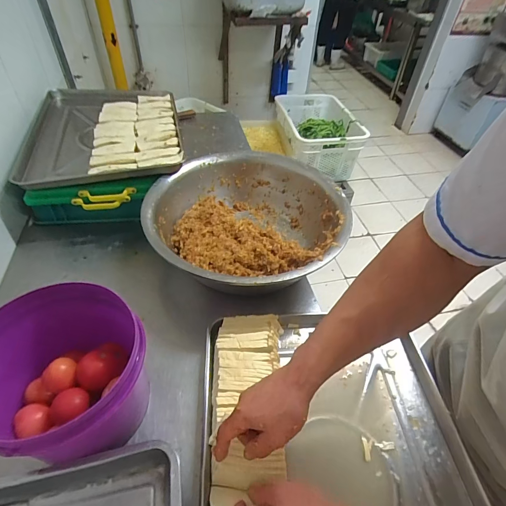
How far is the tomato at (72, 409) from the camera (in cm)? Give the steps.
Opposite edges: (49, 415), (88, 394)
True size ≈ 6.7 cm
Apparent size = √((88 - 49)² + (415 - 394)²) = 44 px
Focal length ≈ 320 px
Distance from the camera = focal length × true size / apparent size = 320 × 6.7 / 44 = 48.7 cm
